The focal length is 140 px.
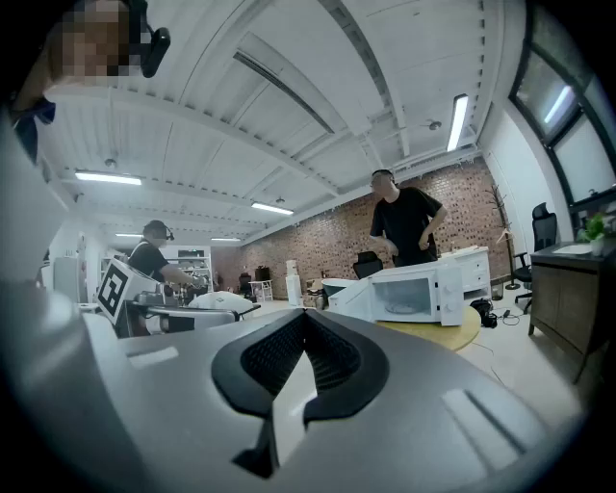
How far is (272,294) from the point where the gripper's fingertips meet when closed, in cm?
566.6

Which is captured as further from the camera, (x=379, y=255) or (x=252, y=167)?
(x=379, y=255)

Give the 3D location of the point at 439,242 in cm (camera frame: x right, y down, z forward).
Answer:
(253.6, 0.6, 223.4)

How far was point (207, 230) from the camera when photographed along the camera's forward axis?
5.01 metres

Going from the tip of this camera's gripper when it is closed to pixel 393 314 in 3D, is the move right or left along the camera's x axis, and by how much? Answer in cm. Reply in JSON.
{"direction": "right", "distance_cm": 44.1}

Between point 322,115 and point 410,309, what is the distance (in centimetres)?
194.4

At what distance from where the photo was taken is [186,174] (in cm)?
206.3

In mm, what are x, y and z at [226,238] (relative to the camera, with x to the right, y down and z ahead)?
(-3225, -141, 5340)

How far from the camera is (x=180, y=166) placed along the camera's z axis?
1.82 meters

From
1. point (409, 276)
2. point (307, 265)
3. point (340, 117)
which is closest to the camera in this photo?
point (409, 276)

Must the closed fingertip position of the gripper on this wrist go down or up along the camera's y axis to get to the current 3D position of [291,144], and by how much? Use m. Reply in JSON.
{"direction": "up", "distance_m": 1.592}

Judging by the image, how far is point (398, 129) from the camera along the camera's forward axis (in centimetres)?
158.4

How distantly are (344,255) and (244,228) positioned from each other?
3.84m

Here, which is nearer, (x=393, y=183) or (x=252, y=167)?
(x=393, y=183)

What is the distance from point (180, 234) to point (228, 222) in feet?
6.91

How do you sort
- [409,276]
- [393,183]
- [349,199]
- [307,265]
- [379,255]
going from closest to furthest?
1. [409,276]
2. [393,183]
3. [379,255]
4. [349,199]
5. [307,265]

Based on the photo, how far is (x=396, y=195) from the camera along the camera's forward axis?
3.562 ft

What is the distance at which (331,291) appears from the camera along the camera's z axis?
2947mm

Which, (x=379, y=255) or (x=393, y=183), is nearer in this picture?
(x=393, y=183)

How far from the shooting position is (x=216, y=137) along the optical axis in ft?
5.11

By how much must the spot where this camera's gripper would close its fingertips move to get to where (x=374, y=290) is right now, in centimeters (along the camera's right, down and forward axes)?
(36.8, 20.8, 61.1)

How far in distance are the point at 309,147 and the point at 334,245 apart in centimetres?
236.7

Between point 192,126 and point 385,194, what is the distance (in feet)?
7.28

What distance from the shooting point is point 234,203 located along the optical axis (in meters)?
3.24

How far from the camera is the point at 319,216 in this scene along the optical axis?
13.366 feet

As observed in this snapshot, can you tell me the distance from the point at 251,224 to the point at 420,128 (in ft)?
17.82

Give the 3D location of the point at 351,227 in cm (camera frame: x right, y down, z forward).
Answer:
(107.2, -34.5, 343.7)
